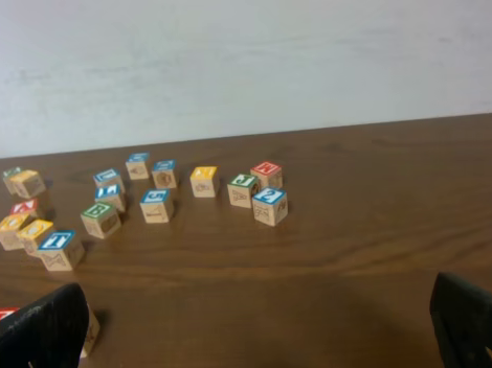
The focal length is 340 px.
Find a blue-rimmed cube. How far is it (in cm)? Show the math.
Position in the image: (157, 207)
Endpoints: (140, 206), (173, 206)
Apparent size = 173 - 140 = 33 px
True size ≈ 3.8 cm
Depth = focal length × true size / apparent size = 340 × 3.8 / 33 = 39.2 cm
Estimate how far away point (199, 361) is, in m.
0.26
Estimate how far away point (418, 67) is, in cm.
56.2
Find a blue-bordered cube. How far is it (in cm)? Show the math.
Position in the image: (136, 162)
Endpoints: (137, 153), (137, 179)
Apparent size = 179 - 153 = 26 px
True size ≈ 4.0 cm
Depth = focal length × true size / apparent size = 340 × 4.0 / 26 = 52.3 cm
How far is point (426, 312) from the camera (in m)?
0.27
